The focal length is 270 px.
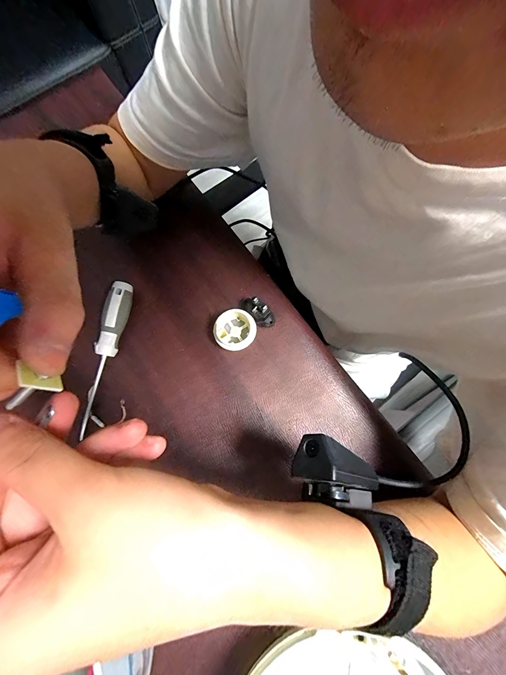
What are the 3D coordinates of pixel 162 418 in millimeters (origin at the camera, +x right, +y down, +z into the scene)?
(-101, 90, 305)

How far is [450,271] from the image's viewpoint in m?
0.18

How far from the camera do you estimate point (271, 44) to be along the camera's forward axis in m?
0.18

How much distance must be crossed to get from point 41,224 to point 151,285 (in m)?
0.23

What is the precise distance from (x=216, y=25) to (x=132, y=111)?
0.11m

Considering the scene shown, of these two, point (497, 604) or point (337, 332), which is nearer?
point (497, 604)

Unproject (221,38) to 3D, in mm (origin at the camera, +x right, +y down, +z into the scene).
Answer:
(-23, -218, 199)

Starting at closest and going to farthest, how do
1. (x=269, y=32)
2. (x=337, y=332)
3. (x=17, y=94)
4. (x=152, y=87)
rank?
(x=269, y=32)
(x=152, y=87)
(x=337, y=332)
(x=17, y=94)

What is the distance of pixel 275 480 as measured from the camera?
284 millimetres

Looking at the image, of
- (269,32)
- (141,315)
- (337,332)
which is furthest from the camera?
(337,332)

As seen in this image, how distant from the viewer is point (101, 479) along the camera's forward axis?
0.323 ft

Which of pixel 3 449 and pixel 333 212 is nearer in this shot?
pixel 3 449

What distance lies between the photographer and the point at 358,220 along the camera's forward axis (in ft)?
0.69

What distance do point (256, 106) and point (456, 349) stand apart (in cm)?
24.9

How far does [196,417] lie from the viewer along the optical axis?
1.003 feet

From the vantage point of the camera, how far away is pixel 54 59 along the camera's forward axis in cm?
92.2

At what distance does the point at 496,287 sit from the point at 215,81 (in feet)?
0.84

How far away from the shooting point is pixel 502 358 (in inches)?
7.39

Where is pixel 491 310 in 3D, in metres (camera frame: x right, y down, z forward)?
(0.154, -0.017, 0.177)

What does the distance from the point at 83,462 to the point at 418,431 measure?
1.415 ft

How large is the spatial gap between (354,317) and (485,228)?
149 millimetres

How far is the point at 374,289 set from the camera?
243 millimetres

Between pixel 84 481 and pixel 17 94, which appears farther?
pixel 17 94
